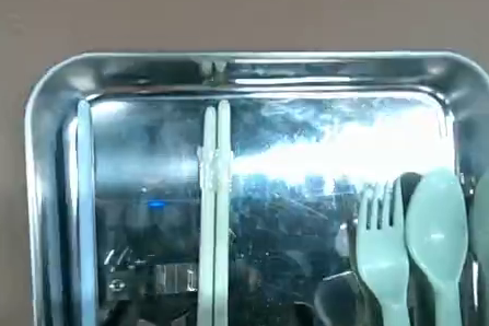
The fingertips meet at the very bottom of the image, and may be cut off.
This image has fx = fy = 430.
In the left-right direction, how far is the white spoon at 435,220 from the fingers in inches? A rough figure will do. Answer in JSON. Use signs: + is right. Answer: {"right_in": 4}
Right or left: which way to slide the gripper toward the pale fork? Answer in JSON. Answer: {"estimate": "right"}
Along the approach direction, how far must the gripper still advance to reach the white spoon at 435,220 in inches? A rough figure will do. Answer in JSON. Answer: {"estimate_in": 2}
